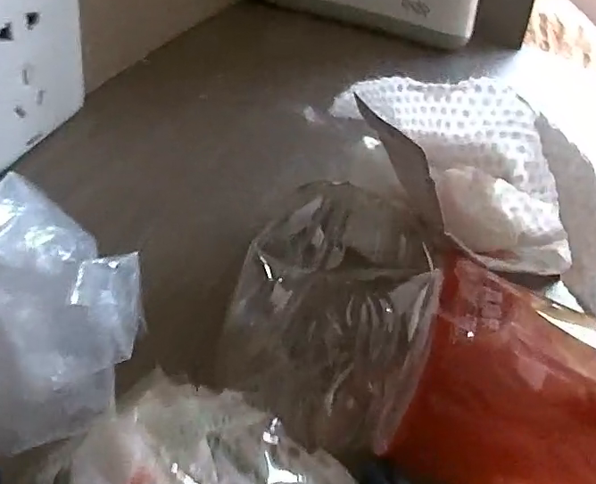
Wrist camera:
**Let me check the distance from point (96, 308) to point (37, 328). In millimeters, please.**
Estimated: 12 mm.

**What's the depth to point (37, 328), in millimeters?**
Around 87 mm.

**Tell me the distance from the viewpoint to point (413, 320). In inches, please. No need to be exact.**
Point (413, 320) sits about 5 in away.

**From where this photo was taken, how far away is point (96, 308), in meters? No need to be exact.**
Looks like 0.10 m.

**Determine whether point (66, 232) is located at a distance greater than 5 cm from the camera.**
yes

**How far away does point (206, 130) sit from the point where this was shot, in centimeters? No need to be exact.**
Close to 25 cm.

